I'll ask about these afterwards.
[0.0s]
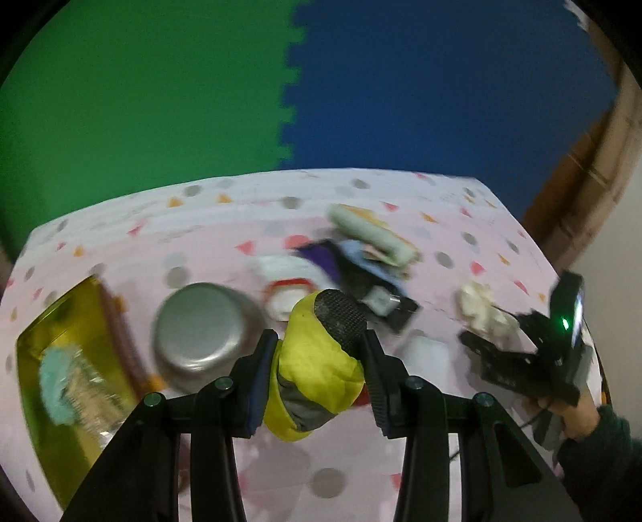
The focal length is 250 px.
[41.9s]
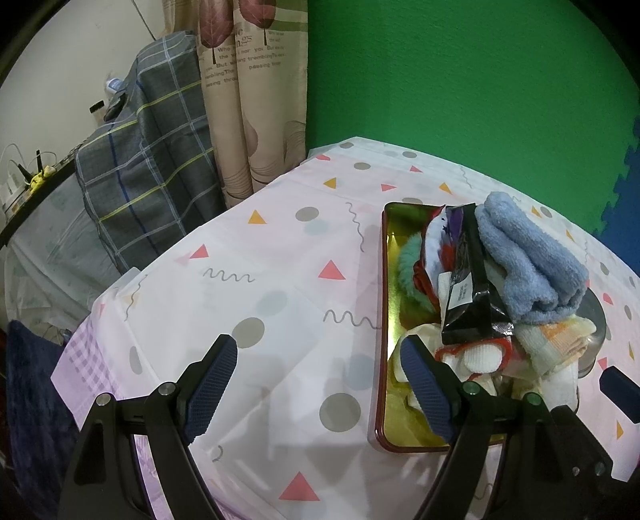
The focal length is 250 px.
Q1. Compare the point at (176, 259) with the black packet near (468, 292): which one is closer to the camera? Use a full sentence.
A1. Comparing how far the point at (176, 259) and the black packet near (468, 292) are from the camera, the nearer is the black packet near (468, 292).

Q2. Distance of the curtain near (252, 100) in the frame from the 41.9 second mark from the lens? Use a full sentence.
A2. The z-distance from the camera to the curtain near (252, 100) in the frame from the 41.9 second mark is 353 mm.

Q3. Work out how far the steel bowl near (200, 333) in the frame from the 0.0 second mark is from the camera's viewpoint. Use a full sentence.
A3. The distance between the lens and the steel bowl near (200, 333) in the frame from the 0.0 second mark is 188 mm.

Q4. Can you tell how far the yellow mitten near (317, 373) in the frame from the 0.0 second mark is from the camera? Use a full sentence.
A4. Relative to the camera, the yellow mitten near (317, 373) in the frame from the 0.0 second mark sits at a depth of 98 mm.

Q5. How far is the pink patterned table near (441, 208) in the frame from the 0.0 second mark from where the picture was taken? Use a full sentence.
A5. From the lens, the pink patterned table near (441, 208) in the frame from the 0.0 second mark is about 431 mm away.

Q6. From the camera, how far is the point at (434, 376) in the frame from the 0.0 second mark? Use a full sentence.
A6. Relative to the camera, the point at (434, 376) in the frame from the 0.0 second mark sits at a depth of 196 mm.

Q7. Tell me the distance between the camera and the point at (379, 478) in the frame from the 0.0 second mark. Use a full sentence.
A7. The point at (379, 478) in the frame from the 0.0 second mark appears at a camera distance of 160 mm.

